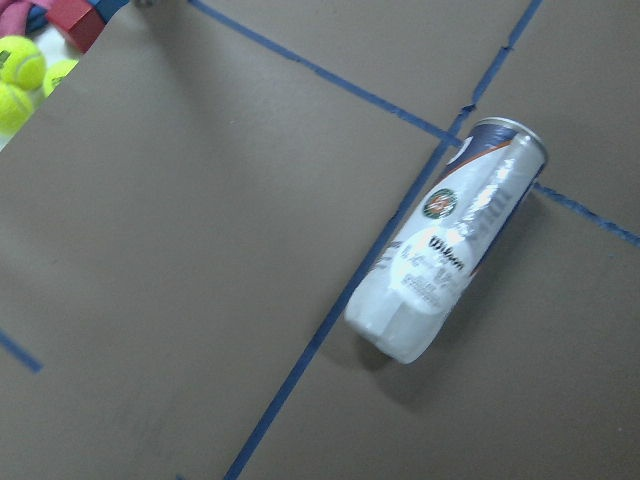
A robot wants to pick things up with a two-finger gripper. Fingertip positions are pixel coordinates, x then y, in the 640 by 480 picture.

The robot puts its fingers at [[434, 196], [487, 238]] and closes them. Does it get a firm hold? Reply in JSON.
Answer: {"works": false, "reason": "too_narrow"}

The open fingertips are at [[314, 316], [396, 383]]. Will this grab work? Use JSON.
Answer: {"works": false, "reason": "slips"}

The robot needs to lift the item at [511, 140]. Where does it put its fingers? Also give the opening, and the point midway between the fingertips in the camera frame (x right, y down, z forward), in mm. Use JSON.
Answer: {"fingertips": [[401, 211], [492, 270]], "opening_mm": 90, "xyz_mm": [106, -2, 393]}

